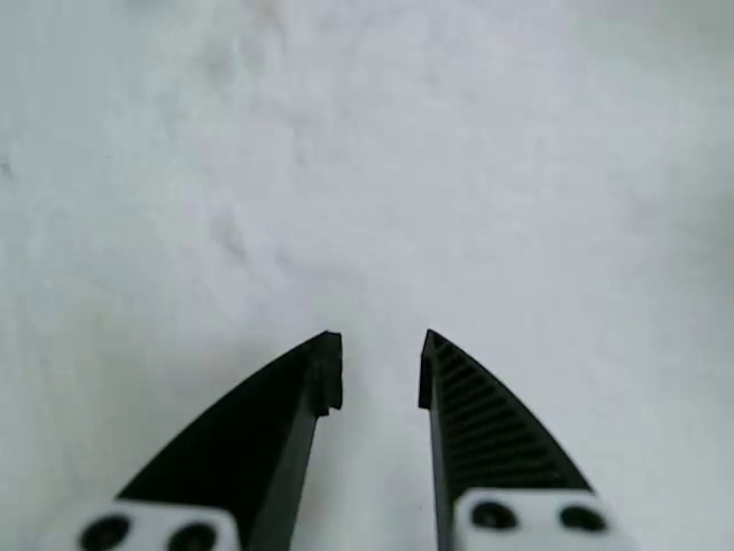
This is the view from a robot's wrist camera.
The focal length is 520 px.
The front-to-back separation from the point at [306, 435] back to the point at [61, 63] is 3.8 inches.
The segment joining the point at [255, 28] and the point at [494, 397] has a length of 6.3 inches.
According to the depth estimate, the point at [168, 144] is 7.6 inches from the camera.
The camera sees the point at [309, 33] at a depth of 7.4 inches.
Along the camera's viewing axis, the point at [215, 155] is 7.4 inches out.
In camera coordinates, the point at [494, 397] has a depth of 4.2 inches.
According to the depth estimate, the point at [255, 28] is 7.6 inches from the camera.
